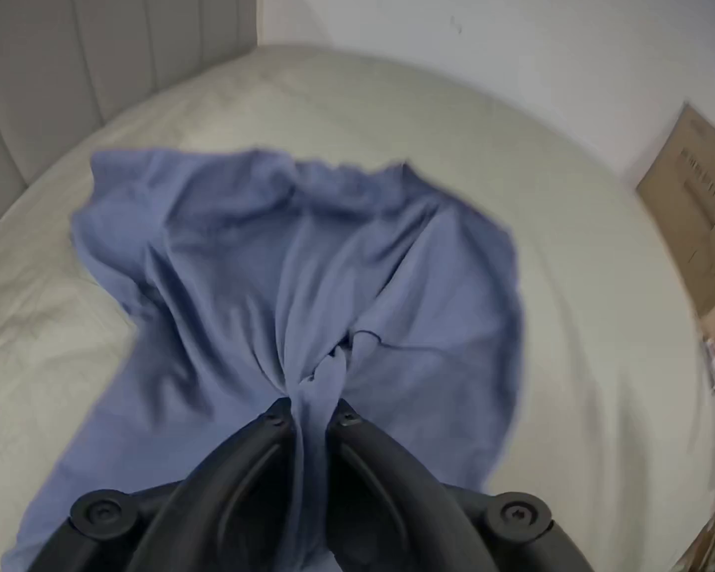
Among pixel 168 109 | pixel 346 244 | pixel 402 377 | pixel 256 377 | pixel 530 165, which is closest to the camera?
pixel 256 377

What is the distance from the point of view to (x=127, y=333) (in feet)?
0.455

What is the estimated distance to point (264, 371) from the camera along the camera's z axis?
13.9 centimetres

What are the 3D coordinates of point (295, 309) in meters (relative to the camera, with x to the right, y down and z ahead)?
(-0.035, 0.013, 0.154)

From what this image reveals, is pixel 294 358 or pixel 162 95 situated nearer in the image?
pixel 294 358

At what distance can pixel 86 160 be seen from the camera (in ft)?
0.715

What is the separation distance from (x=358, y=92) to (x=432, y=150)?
0.653 feet

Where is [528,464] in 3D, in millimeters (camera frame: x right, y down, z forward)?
(126, 124, 153)

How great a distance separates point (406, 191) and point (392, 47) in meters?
0.745

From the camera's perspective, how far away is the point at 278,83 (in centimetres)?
39.7

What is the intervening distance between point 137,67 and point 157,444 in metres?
0.545

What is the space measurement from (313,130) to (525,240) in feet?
0.903

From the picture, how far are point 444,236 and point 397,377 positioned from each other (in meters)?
0.117

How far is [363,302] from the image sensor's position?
17.1cm

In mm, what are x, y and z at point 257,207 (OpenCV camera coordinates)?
(-72, -57, 190)

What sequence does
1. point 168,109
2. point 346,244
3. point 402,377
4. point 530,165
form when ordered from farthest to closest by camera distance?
point 530,165, point 168,109, point 346,244, point 402,377

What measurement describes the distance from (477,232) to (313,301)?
15.7 centimetres

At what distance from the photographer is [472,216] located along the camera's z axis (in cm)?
24.0

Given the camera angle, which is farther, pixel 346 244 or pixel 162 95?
pixel 162 95

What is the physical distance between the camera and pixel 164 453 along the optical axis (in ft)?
0.360

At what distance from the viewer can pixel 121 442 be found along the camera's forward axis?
0.104 meters

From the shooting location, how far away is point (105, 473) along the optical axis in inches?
3.51

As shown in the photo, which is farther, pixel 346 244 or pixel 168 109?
pixel 168 109
